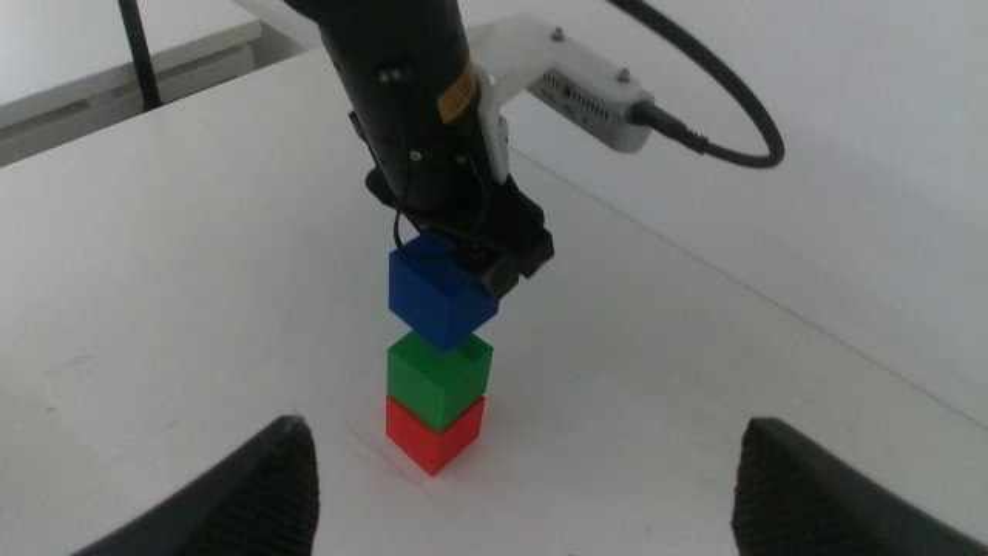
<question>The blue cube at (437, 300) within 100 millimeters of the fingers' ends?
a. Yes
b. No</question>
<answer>b. No</answer>
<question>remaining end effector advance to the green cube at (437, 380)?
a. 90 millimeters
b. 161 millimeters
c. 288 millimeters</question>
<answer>c. 288 millimeters</answer>
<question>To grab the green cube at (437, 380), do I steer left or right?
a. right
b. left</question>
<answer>b. left</answer>
